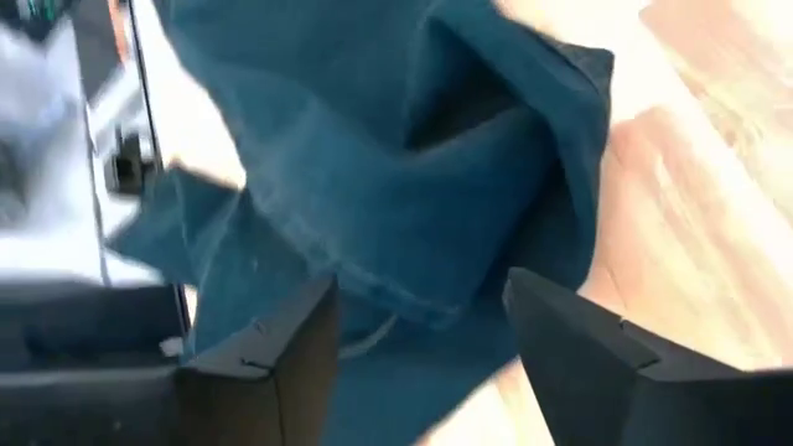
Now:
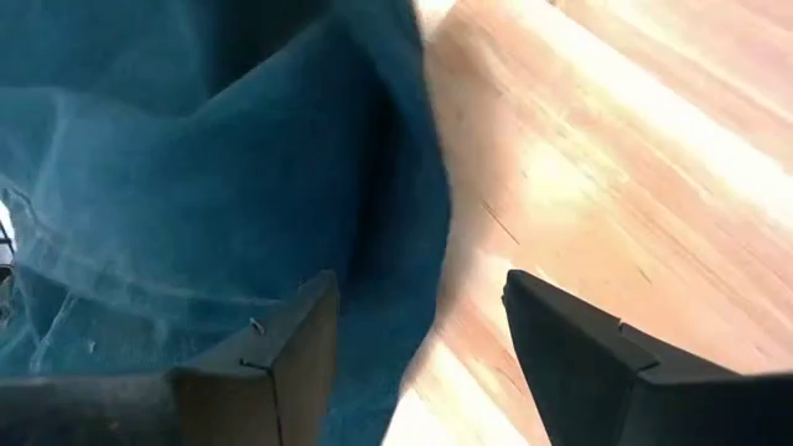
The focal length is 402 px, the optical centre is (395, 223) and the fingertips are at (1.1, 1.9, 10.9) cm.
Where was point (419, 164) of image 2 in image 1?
[574, 232]
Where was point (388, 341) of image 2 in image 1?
[493, 344]
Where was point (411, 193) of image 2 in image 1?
[557, 244]
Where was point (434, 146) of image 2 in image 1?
[592, 227]
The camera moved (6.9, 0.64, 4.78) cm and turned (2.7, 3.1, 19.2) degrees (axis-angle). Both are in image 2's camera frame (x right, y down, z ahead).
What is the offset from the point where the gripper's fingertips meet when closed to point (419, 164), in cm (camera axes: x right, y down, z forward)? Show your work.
Match in image 1: (574, 232)
Lens distortion: small
With the camera's turn undone = (574, 232) rotated by (-2.7, -3.1, -19.2) degrees = (545, 196)
Shift in x = 545 - 419 = 126 px
Pixels from centre = 545 - 395 = 150 px
Depth = (focal length * move right - pixels from centre * move ahead) / shift = (402 * 6.9 - 150 * 4.78) / 126 = (2773.8 - 717) / 126 = 2056.8 / 126 = 16.3 cm
Right of the camera = (x - centre x) * depth / focal length = (419 - 395) * 16.3 / 402 = 1.0 cm
Down from the camera = (y - centre y) * depth / focal length = (164 - 223) * 16.3 / 402 = -2.4 cm
From the fingertips = (right, down, depth) - fingertips = (1.0, -2.4, 16.3) - (1.1, 1.9, 10.9) = (-0.1, -4.3, 5.4) cm
Is that point where the fingertips would close? no
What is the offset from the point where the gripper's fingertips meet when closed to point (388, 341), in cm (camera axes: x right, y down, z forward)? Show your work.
Match in image 1: (493, 344)
Lens distortion: small
With the camera's turn undone = (493, 344) rotated by (-2.7, -3.1, -19.2) degrees = (509, 327)
Shift in x = 509 - 388 = 121 px
Pixels from centre = 509 - 395 = 114 px
Depth = (focal length * move right - pixels from centre * move ahead) / shift = (402 * 6.9 - 114 * 4.78) / 121 = (2773.8 - 544.92) / 121 = 2228.88 / 121 = 18.4 cm
Right of the camera = (x - centre x) * depth / focal length = (388 - 395) * 18.4 / 402 = -0.3 cm
Down from the camera = (y - centre y) * depth / focal length = (341 - 223) * 18.4 / 402 = 5.4 cm
From the fingertips = (right, down, depth) - fingertips = (-0.3, 5.4, 18.4) - (1.1, 1.9, 10.9) = (-1.4, 3.5, 7.5) cm
Is that point where the fingertips would close? no
